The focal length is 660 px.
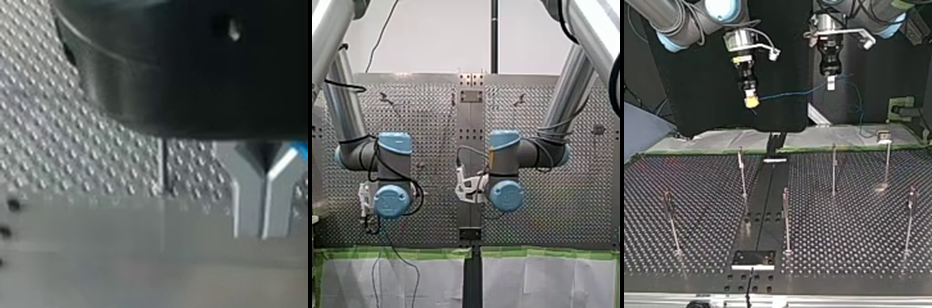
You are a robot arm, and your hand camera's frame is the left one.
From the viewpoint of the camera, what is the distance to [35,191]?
1.948ft

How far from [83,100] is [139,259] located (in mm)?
204

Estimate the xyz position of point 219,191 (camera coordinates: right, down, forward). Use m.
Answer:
(0.059, 0.034, 0.588)

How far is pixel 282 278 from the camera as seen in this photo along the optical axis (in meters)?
0.522

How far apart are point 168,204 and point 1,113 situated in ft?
0.659

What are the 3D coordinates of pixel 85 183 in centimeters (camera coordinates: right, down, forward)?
(-6.1, 2.6, 59.9)

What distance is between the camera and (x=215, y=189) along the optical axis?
0.590 meters

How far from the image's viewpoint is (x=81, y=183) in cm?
59.9

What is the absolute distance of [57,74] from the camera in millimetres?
705

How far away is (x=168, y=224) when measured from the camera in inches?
22.22

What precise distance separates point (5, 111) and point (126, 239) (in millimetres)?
201

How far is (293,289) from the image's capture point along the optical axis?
51.6 cm

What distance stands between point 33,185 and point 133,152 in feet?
0.313

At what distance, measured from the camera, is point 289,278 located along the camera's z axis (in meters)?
0.522

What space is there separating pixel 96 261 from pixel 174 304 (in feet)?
0.249

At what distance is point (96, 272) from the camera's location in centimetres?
53.3

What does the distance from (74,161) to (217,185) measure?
5.30 inches

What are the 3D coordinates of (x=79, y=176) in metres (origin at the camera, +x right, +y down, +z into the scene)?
(-0.067, 0.021, 0.605)
